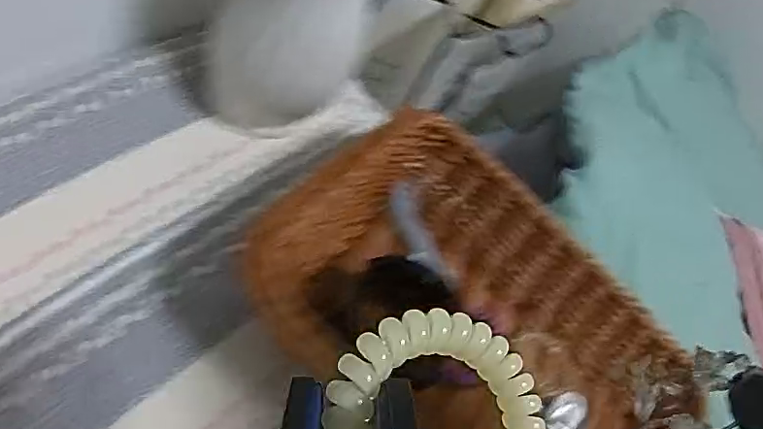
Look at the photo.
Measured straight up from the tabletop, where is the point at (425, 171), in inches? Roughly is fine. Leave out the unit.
1
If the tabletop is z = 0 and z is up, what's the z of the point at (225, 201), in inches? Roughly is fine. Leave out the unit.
0
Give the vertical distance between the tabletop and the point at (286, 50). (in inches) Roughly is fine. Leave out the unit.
3
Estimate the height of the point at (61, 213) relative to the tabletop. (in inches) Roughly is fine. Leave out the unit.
0
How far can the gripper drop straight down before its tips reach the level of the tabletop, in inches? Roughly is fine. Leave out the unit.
7
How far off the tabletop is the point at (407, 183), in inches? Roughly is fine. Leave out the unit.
1
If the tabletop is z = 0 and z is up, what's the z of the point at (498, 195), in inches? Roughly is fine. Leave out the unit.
2
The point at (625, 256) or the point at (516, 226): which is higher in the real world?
point at (516, 226)
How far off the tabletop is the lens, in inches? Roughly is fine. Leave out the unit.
11
